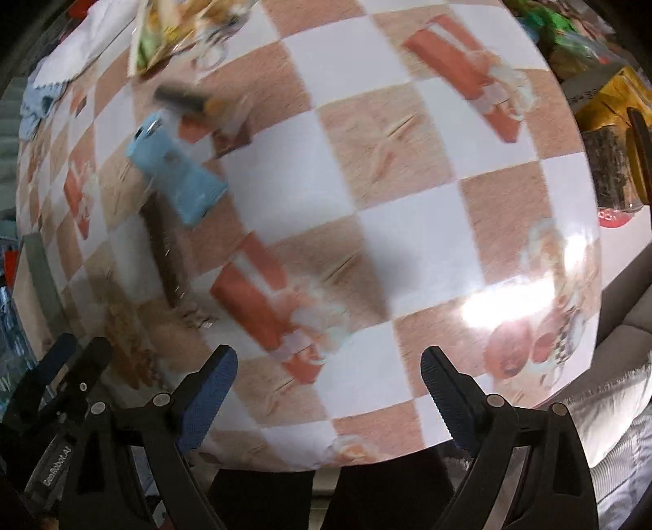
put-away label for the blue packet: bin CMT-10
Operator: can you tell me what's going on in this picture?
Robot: a black two-jawed gripper is over a table with a shiny checkered cover, with a blue packet and some other small items on the left side and clutter around the edges.
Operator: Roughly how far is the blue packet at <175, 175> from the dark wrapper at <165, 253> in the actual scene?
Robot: approximately 1.7 inches
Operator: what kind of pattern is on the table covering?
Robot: tan and white checks with food-like pictures
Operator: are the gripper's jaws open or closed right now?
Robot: the jaws are open, with a wide gap between them.
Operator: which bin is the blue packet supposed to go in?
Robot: the blue packet goes in bin CMT-10.
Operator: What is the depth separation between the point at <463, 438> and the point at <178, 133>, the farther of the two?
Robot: approximately 1.5 inches
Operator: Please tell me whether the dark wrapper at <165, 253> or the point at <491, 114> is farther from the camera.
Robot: the dark wrapper at <165, 253>
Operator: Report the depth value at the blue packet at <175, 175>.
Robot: approximately 4.1 inches
